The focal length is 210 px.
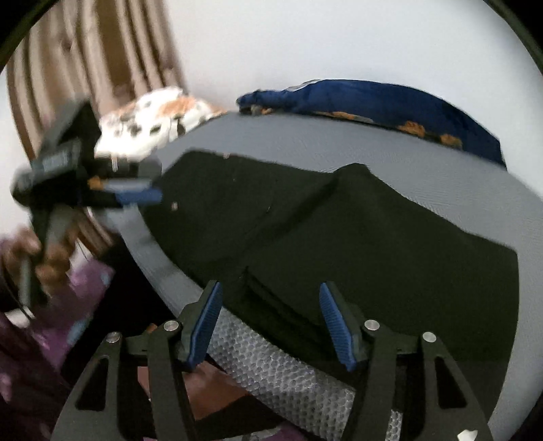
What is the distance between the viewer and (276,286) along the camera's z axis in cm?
17.5

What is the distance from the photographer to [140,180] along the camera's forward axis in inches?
5.64

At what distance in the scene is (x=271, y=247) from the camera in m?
0.207

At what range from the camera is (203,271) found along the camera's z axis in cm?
20.7

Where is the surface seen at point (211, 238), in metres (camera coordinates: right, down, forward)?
(-0.067, 0.009, 0.231)

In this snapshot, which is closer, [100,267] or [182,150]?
[100,267]

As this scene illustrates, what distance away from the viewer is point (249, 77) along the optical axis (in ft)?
2.221

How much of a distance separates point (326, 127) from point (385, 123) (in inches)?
6.07

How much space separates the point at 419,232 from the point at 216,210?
243 millimetres

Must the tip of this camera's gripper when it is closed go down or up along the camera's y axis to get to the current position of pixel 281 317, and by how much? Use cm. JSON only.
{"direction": "down", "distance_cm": 3.4}

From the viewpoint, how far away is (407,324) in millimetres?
130

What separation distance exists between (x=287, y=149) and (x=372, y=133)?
0.212 m

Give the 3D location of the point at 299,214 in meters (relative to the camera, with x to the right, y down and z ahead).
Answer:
(0.032, -0.017, 0.227)

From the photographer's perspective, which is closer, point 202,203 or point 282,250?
point 282,250

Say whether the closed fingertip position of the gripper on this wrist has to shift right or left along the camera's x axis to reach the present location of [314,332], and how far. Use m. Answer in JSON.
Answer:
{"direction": "right", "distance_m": 0.032}

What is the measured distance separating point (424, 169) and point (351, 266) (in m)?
0.262

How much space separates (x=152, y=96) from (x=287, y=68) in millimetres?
611

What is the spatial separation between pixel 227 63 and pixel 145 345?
0.993 metres

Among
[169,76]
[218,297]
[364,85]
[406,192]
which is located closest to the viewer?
[218,297]

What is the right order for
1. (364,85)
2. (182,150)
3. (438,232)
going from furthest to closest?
(182,150), (364,85), (438,232)

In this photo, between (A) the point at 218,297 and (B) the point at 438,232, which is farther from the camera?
(B) the point at 438,232

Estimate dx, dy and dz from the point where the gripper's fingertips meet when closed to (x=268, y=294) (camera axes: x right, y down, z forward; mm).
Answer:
(-3, 18, 44)

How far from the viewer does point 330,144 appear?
38.4cm

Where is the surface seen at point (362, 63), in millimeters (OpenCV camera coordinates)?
(260, -469, 402)

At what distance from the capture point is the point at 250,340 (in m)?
0.155

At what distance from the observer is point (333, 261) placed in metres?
0.185

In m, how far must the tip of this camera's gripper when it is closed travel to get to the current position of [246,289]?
0.062
